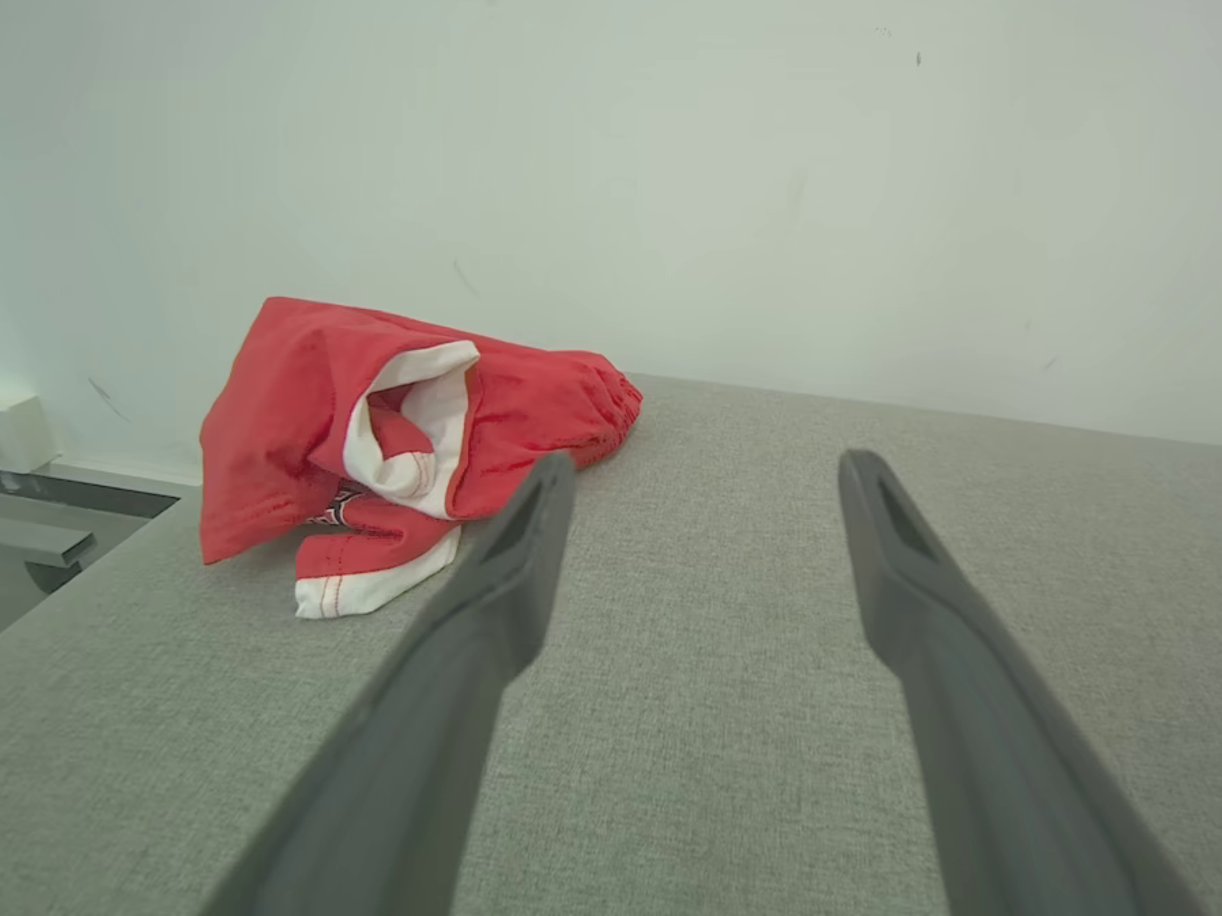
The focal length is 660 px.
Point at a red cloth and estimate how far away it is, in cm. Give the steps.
Location: (387, 417)
Endpoints: (385, 601), (438, 327)
Apparent size = √((438 − 385)² + (601 − 327)²) = 279 px
Physical size ≈ 12.0 cm
Depth = focal length × physical size / apparent size = 660 × 12.0 / 279 = 28.4 cm
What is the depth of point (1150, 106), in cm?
53.4
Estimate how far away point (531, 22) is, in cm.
55.2
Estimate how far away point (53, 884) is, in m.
0.179
